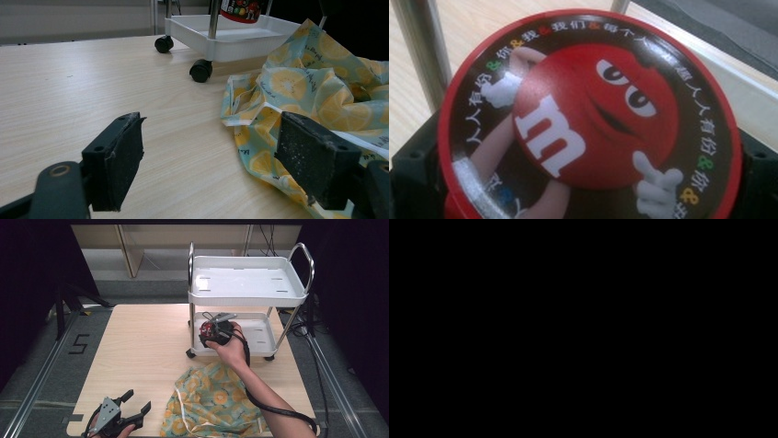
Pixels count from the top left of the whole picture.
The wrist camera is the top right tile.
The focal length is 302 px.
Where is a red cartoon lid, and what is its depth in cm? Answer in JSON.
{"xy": [590, 140], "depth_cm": 6.8}
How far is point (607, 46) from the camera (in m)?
0.081
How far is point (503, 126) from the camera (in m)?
0.068
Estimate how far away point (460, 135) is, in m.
0.066
